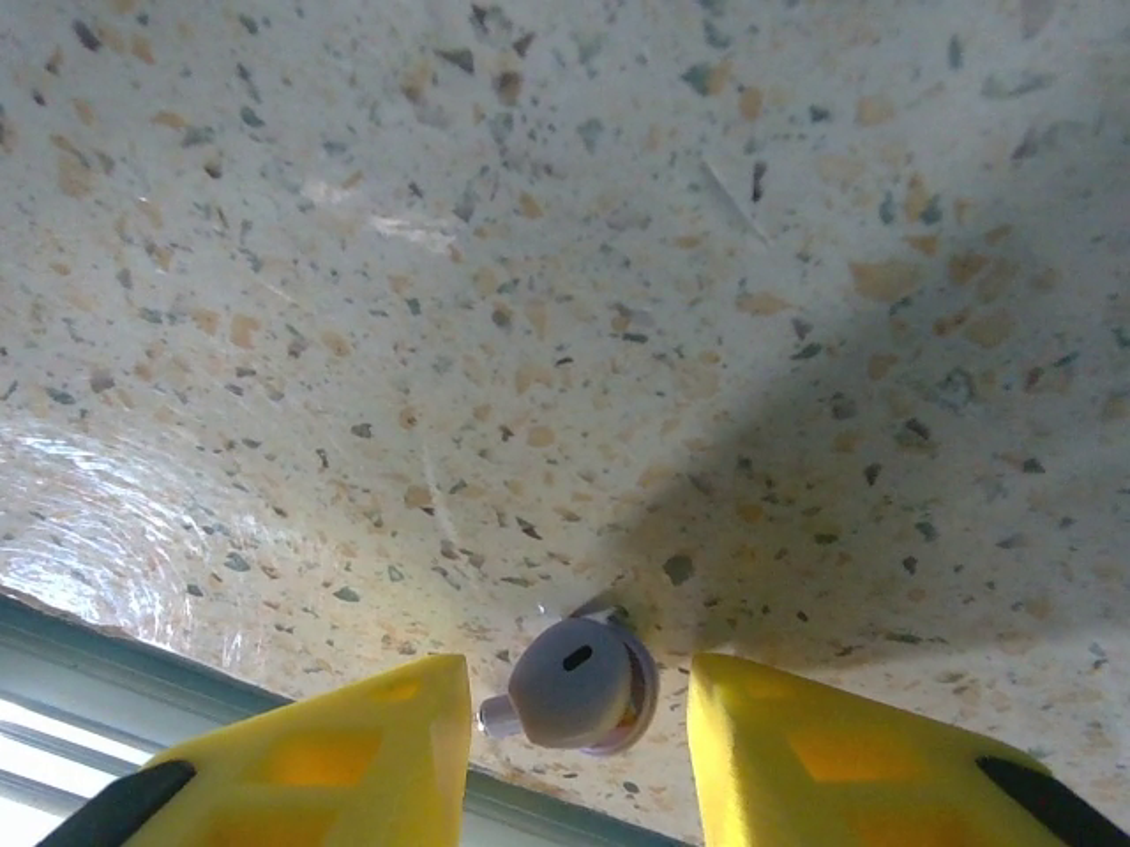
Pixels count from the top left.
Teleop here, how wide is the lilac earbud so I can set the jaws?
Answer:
1.8 cm
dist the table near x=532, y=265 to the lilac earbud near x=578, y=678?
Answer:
5.0 cm
